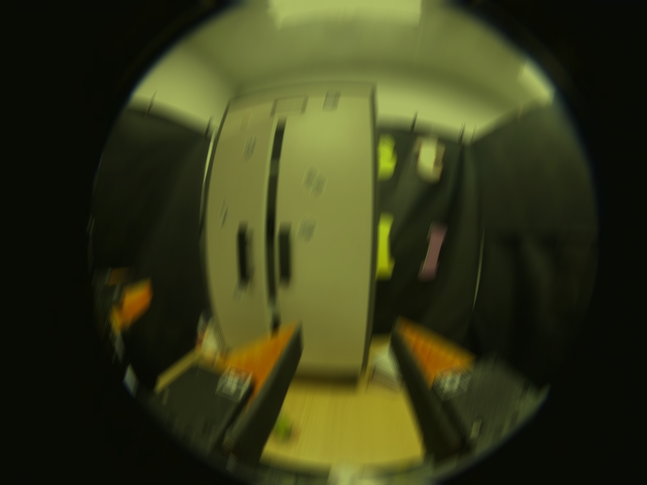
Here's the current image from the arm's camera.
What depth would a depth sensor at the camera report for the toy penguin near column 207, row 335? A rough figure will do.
67 centimetres
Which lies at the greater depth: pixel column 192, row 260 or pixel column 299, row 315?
pixel column 192, row 260
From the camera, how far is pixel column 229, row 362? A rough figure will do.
8 centimetres
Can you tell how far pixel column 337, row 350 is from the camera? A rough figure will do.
49 centimetres
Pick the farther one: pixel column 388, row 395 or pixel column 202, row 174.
pixel column 202, row 174
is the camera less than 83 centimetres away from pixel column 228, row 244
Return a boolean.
true
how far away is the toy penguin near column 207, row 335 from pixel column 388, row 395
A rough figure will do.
76 centimetres
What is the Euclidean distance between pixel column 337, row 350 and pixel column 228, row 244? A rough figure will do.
45 centimetres
